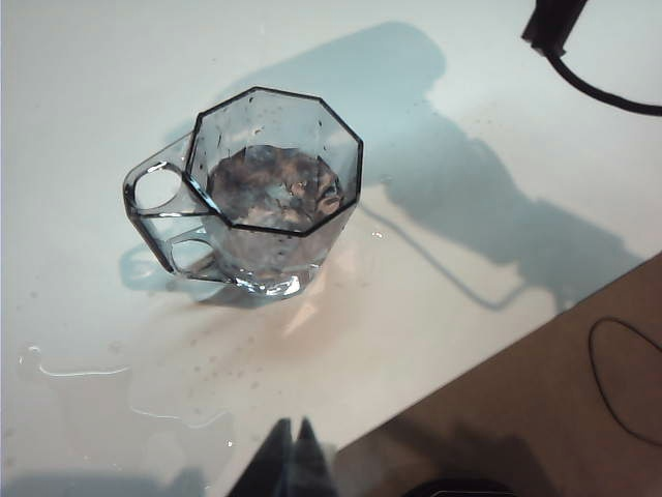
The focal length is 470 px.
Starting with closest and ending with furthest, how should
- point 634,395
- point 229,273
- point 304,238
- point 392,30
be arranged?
point 304,238, point 229,273, point 634,395, point 392,30

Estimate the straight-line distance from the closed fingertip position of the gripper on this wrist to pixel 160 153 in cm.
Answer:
15.3

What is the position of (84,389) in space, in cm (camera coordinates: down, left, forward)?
(7.4, 13.6, 25.1)

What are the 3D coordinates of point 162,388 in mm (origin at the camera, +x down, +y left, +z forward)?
(76, 96, 257)

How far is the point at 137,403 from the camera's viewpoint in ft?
0.83

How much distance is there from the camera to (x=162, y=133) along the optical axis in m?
0.33

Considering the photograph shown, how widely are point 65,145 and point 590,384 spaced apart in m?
0.37

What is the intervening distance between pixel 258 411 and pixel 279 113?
0.16 metres

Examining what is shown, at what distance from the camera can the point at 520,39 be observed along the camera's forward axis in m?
0.42

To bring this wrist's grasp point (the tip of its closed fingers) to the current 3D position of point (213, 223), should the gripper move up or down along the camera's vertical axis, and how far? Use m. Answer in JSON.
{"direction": "up", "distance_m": 0.050}

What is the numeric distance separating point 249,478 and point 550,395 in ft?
0.85

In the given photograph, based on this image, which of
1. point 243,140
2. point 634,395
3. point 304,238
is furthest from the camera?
point 634,395

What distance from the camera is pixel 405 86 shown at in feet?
1.24

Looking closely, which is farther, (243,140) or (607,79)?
(607,79)

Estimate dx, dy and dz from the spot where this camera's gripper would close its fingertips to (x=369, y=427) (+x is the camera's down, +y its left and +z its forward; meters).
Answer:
(0.062, -0.026, 0.170)

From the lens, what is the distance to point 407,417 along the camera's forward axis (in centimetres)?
26.9

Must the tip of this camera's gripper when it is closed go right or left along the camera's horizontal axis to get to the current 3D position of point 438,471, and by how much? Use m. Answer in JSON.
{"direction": "right", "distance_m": 0.063}

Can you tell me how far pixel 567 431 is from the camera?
0.28 meters

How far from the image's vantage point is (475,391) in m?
0.28

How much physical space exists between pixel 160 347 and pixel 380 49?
0.29m

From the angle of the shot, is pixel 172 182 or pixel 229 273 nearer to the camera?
pixel 229 273

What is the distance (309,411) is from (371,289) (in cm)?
8.4

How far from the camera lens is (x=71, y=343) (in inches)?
10.24

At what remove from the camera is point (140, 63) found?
34.8 centimetres

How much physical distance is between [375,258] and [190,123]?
0.16 m

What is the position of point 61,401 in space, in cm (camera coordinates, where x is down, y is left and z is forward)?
(7.9, 14.6, 24.7)
